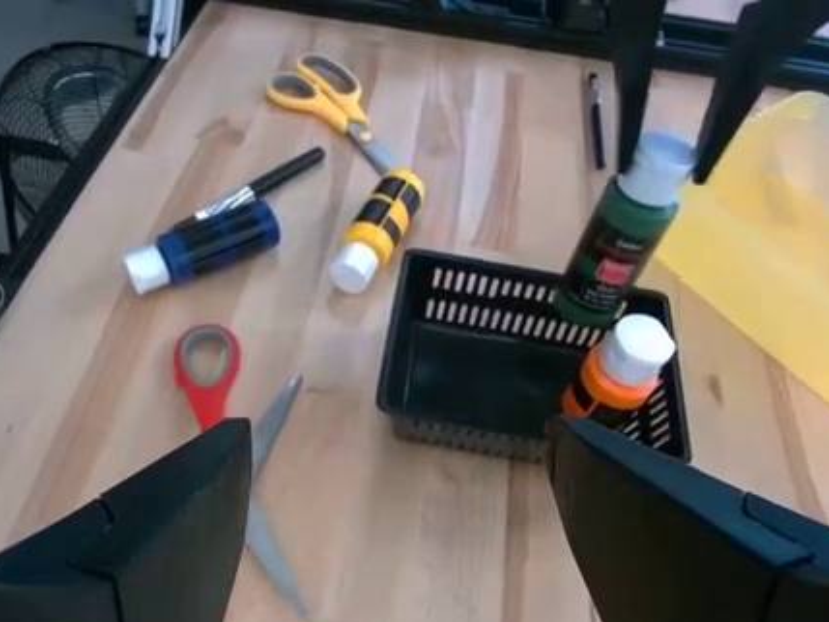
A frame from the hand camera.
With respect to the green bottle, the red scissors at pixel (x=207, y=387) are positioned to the left in the frame.
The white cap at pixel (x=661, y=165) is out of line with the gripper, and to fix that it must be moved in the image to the left.
